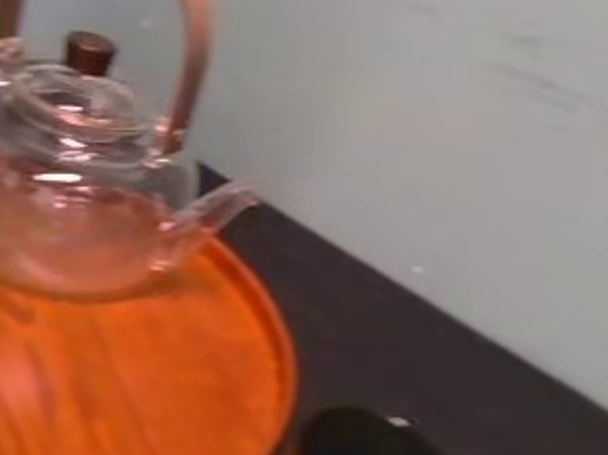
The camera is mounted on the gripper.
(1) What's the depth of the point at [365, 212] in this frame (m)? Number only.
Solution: 0.616
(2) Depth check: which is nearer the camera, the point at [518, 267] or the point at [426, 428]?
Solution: point at [426, 428]
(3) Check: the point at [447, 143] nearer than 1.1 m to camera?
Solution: Yep
